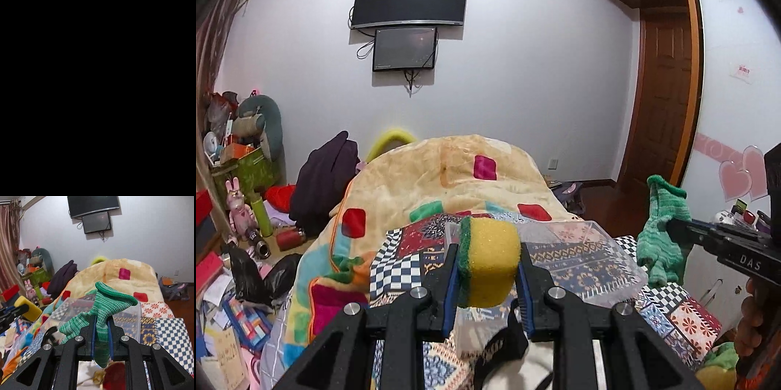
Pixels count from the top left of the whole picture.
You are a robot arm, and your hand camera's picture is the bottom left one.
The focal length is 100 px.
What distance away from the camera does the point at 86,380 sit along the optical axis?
0.515 ft

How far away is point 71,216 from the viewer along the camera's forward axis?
3.918ft

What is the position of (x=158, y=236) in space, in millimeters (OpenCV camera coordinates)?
(886, -826, 1127)

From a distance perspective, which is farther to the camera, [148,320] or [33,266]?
[33,266]

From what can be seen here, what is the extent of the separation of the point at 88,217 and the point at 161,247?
1162 millimetres

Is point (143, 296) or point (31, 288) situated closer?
point (143, 296)

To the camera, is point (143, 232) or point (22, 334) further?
point (143, 232)

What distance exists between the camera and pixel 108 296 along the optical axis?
0.119 meters

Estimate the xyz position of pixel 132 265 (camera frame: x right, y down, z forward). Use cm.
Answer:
(27.2, -21.6, 74.5)

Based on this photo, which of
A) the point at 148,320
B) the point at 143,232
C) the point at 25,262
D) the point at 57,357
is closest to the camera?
the point at 57,357

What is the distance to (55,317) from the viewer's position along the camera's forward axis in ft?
1.241

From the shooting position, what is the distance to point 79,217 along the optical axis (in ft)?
4.091

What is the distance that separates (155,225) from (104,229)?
748mm

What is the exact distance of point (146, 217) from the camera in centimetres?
103.1

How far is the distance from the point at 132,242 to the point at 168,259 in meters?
0.641

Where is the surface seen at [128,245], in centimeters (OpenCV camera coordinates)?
(44.5, -70.1, 133.5)

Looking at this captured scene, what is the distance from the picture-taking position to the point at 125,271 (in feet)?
2.380

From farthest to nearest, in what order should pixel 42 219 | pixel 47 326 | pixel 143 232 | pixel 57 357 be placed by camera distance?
pixel 42 219
pixel 143 232
pixel 47 326
pixel 57 357

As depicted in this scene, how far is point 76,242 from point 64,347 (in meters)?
1.679

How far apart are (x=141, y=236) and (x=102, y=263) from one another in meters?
0.908

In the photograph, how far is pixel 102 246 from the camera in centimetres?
144.2

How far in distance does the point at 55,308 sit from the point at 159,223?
1651 millimetres

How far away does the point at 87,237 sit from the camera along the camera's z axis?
1.413m
